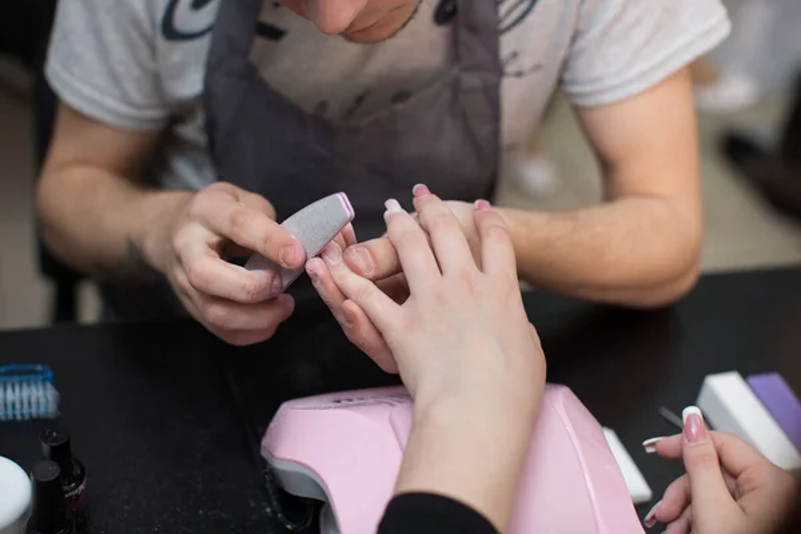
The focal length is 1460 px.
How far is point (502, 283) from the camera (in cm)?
98.5
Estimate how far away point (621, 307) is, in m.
1.252
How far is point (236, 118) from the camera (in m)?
1.234
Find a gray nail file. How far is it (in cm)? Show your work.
Pixel: (310, 232)
Endpoints: (248, 270), (347, 199)
Apparent size = √((347 - 248)² + (270 - 199)²) = 122 px
Actual size ≈ 8.4 cm
Depth = focal length · actual size / apparent size = 1460 · 8.4 / 122 = 100.5 cm
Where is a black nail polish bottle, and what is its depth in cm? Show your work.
Pixel: (68, 470)
Endpoints: (51, 427), (84, 521)
Apparent size = √((84 - 51)² + (521 - 427)²) = 100 px
Actual size ≈ 6.6 cm
Depth = focal length · actual size / apparent size = 1460 · 6.6 / 100 = 96.4 cm
